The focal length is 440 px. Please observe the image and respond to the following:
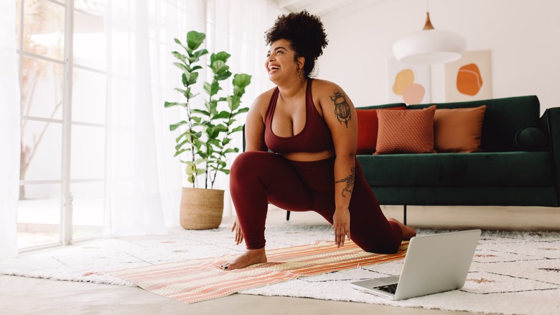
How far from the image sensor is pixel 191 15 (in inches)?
143

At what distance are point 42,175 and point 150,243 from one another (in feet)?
2.43

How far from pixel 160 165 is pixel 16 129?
1122 mm

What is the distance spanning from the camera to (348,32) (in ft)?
19.8

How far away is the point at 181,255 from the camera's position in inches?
77.0

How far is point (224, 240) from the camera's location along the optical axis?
2.44 metres

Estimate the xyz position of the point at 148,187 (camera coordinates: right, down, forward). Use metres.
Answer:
(-0.84, 0.19, 2.81)

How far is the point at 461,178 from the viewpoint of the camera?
253cm

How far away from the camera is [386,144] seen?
3.09m

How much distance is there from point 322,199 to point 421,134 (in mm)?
1587

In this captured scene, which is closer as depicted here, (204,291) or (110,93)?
(204,291)

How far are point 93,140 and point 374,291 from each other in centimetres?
223

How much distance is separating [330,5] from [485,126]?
129 inches

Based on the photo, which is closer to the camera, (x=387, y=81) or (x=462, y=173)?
(x=462, y=173)

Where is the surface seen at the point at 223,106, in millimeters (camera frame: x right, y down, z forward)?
(-519, -473, 4055)

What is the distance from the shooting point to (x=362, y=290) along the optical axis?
1260mm

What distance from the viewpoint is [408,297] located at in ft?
3.83

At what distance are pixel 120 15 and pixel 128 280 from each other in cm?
193

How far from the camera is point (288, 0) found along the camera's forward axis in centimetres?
539

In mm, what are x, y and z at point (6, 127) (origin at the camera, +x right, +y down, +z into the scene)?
(-1235, -134, 1984)

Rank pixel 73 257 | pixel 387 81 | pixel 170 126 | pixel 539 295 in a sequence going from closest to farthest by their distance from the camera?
1. pixel 539 295
2. pixel 73 257
3. pixel 170 126
4. pixel 387 81

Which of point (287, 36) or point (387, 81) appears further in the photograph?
point (387, 81)

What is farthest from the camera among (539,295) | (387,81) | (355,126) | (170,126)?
(387,81)
